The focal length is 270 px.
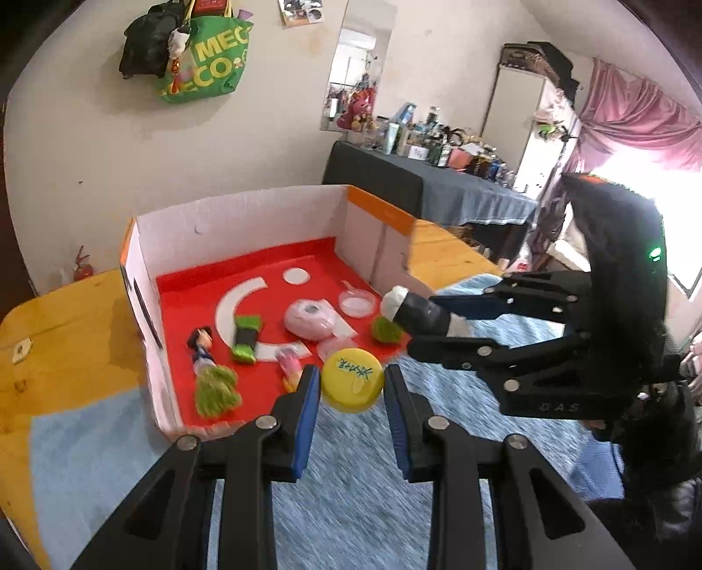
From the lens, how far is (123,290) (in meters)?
0.271

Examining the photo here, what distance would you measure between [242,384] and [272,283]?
0.147 metres

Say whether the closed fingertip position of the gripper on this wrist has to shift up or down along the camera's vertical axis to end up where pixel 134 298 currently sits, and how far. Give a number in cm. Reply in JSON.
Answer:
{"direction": "up", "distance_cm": 3.9}

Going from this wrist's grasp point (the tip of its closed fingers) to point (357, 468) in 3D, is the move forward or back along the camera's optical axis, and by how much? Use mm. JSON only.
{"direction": "forward", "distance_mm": 49}

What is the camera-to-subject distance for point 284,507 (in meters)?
0.146

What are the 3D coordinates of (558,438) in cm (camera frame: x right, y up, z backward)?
(23.2, -15.1, -20.5)

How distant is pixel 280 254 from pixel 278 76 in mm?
1095

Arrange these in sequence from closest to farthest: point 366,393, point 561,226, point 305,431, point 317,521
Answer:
point 305,431, point 366,393, point 317,521, point 561,226

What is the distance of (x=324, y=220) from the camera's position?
354 mm

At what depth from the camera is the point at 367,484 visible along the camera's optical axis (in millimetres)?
170

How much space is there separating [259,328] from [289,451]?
202 mm

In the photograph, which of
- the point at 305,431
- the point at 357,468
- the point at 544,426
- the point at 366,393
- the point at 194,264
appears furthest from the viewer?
the point at 194,264

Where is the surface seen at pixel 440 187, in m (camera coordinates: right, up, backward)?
(0.322, 0.421, -0.875)

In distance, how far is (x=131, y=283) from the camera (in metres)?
0.153

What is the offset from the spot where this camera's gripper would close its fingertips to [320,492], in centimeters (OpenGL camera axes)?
(-2.2, -10.3, -3.0)

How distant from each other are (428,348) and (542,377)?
0.234ft

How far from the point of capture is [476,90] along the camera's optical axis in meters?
1.287

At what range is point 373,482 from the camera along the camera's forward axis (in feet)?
0.565

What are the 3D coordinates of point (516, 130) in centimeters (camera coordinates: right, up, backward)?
(112.9, 119.1, -129.9)

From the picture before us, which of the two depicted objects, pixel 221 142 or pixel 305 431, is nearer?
pixel 305 431

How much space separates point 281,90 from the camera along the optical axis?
0.903 m

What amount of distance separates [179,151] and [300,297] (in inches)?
42.98

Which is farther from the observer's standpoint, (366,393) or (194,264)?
(194,264)

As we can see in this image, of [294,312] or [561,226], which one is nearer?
[294,312]

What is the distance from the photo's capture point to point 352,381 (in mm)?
117

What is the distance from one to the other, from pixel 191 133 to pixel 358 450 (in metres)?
1.268

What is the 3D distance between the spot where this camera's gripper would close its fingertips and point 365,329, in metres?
0.158
